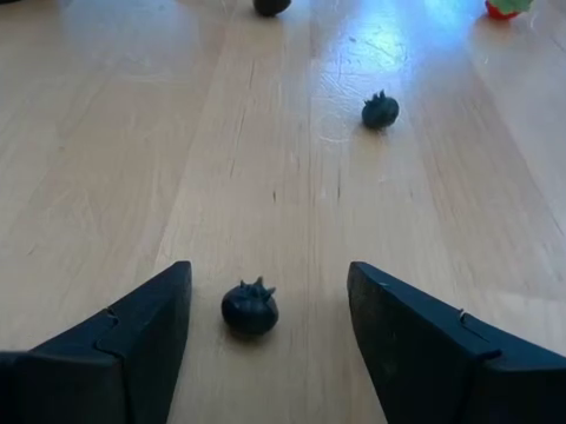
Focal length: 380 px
how much do i slide the jaws over and up or down so they're lined up on the small dark berry
In cm, please. Digits only. Use signs: + is right and down.
-0.4, 0.2
